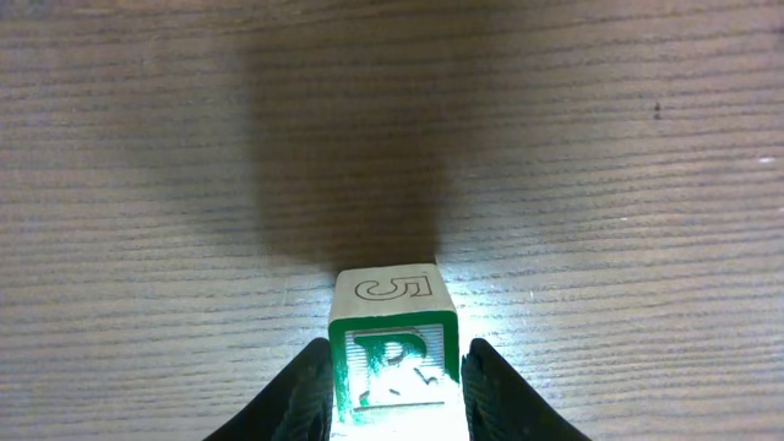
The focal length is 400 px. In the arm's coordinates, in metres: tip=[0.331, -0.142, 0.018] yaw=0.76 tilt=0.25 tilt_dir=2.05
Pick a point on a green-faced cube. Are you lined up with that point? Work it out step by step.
Green-faced cube: pixel (393, 316)
Going straight down, the gripper lands at: (391, 361)
Offset right in the picture ≈ 0.000 m
Offset up in the picture ≈ 0.014 m
Picture right, in the arm's axes = (cos(yaw), sin(yaw)) = (cos(0.76), sin(0.76)) = (0.725, 0.689)
Picture up, in the arm's axes = (-sin(yaw), cos(yaw)) = (-0.689, 0.725)
Move = offset right × picture right + offset up × picture up = 0.000 × (0.725, 0.689) + 0.014 × (-0.689, 0.725) = (-0.010, 0.010) m
New position = tip + move = (0.331, -0.142) + (-0.010, 0.010) = (0.321, -0.132) m
Length of the move = √((-0.010)² + 0.010²) = 0.014 m
Lined up (within 0.02 m)? 0.014 < 0.02, so yes
